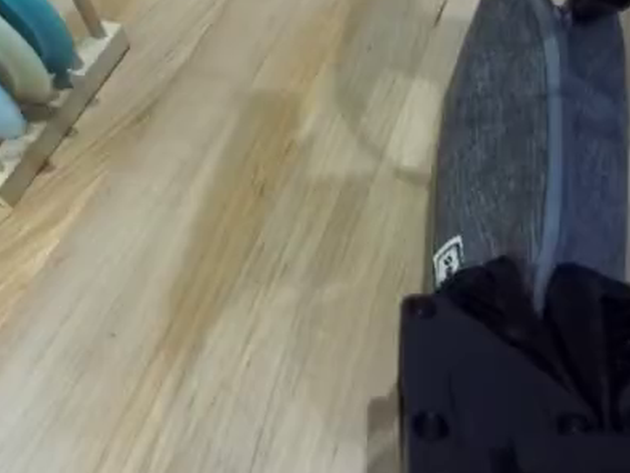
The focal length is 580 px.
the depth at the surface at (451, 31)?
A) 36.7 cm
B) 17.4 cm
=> A)
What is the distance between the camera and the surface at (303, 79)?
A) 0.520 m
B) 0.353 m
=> B)
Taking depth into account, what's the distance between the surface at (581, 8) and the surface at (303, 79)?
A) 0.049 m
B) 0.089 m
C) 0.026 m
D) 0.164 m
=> D)
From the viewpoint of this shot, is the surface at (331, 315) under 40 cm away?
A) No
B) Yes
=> B)
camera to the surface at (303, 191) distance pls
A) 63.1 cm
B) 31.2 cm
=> B)
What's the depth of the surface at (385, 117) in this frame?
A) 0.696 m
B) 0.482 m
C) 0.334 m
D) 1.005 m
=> C)
